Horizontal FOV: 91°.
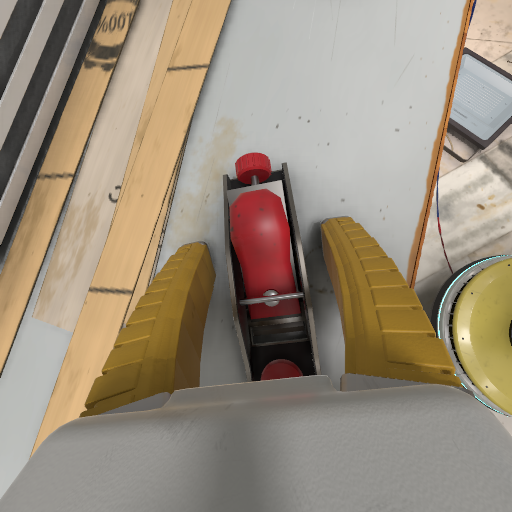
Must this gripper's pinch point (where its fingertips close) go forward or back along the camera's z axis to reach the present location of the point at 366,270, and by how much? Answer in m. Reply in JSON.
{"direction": "back", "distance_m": 0.072}

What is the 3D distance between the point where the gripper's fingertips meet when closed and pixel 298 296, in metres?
0.037

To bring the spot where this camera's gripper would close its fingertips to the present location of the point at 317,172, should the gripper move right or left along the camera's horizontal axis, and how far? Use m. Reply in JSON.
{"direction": "right", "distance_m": 0.040}

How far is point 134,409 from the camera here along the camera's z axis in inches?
2.37

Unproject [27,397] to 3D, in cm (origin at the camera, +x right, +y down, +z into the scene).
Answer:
(-18.0, 11.1, 19.6)

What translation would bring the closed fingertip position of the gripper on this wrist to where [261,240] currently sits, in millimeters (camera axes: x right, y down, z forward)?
(-3, -6, -21)

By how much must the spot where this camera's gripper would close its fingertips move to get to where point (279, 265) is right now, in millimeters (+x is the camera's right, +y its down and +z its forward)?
(8, 9, -15)

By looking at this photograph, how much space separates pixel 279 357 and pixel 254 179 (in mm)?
122

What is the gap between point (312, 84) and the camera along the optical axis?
20.2 centimetres

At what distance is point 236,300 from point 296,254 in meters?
0.049

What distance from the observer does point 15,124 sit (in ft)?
0.699

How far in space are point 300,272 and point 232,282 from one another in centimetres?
4.2

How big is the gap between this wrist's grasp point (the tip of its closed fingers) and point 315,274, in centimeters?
4.1

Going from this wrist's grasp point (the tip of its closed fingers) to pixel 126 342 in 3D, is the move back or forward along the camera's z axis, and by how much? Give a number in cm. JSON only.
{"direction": "back", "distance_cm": 8.1}

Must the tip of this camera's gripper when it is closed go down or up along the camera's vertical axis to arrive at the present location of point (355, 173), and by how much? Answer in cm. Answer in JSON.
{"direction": "up", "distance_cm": 5.8}

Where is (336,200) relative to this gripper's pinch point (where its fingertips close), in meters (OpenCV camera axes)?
(0.053, -0.038, 0.016)

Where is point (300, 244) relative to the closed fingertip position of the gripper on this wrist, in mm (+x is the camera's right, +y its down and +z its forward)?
(21, -4, -17)

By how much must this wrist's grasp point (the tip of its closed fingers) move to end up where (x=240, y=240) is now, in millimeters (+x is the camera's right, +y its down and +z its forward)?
(-16, -6, -20)

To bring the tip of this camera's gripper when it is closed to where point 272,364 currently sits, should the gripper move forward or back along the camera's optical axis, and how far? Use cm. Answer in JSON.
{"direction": "back", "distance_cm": 2.4}

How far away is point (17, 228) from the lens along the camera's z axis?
0.731 ft
